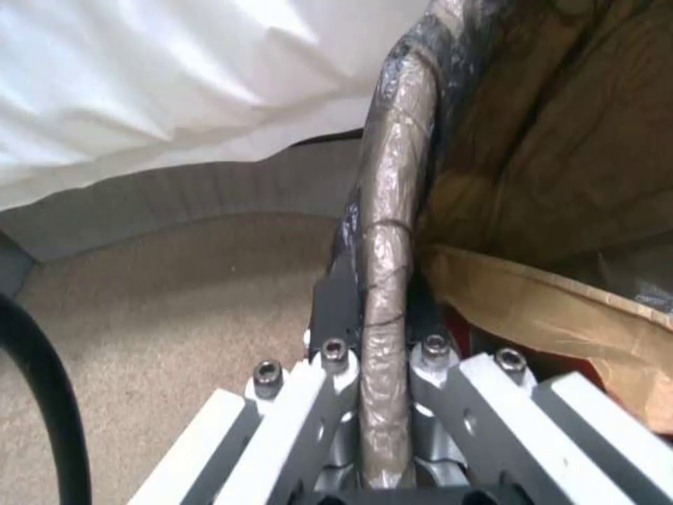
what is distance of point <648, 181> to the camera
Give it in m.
around 0.178 meters
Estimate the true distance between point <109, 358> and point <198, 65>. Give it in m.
around 0.397 meters
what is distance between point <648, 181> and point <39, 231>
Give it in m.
around 0.755 meters
